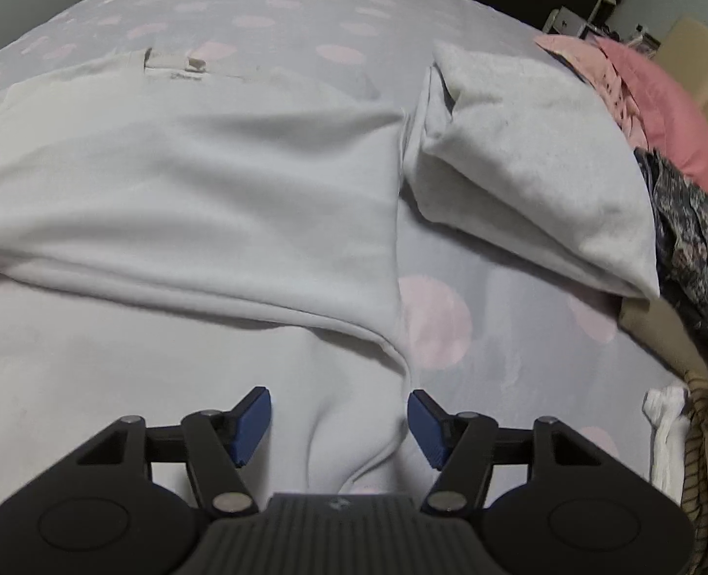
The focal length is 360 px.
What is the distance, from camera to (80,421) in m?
0.150

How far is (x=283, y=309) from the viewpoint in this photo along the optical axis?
0.212 metres

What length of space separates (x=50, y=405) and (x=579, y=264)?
396 millimetres

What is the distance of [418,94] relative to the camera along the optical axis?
39.7 centimetres

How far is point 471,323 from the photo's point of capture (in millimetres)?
248

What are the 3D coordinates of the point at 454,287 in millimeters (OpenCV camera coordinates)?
(74, 0, 260)

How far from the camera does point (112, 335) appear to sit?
18.0 centimetres

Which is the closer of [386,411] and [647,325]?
[386,411]

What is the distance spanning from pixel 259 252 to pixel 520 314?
0.656 feet

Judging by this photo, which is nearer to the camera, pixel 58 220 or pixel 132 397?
pixel 132 397

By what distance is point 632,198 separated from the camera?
0.815ft

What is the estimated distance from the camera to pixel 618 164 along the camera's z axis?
263 millimetres

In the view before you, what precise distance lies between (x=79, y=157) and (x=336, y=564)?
13.78 inches

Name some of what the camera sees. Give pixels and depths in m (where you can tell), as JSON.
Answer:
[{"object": "dark floral garment", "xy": [699, 245]}, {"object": "white sweatshirt", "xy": [177, 186], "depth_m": 0.246}, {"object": "folded grey garment", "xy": [533, 167], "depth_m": 0.234}, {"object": "polka-dot bed sheet", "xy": [494, 352], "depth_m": 0.241}]

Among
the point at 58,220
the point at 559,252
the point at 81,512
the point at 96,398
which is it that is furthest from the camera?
the point at 559,252

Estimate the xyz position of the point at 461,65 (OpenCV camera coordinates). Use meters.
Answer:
(0.104, -0.215, 0.293)

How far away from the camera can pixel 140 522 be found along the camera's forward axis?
0.141ft

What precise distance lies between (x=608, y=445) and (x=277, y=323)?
0.907ft
